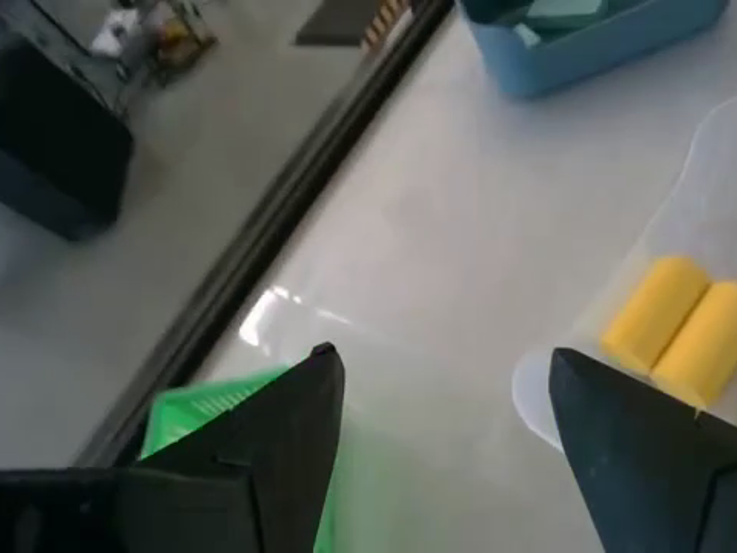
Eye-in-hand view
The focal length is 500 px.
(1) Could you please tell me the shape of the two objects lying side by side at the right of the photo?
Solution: They are both shaped like cylinders.
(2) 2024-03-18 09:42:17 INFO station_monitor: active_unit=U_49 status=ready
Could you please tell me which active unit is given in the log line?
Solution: U_49
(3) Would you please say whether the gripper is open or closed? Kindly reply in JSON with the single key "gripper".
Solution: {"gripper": "open"}
(4) From where this photo was taken, how far away is point (490, 292) (meters)?
Solution: 0.33 meters
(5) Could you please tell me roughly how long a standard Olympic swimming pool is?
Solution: A standard Olympic swimming pool is 50 metres long.
(6) How far from the table seen at (292, 200) is point (99, 183) (meters)?
Solution: 2.21 meters
(7) Which is closest to the camera between the table seen at (292, 200) and point (3, 334)?
Solution: the table seen at (292, 200)
(8) Tell me the distance from the viewpoint to point (206, 203). Measure in meters.
Solution: 2.10 meters
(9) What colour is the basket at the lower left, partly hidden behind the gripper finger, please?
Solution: Bright green
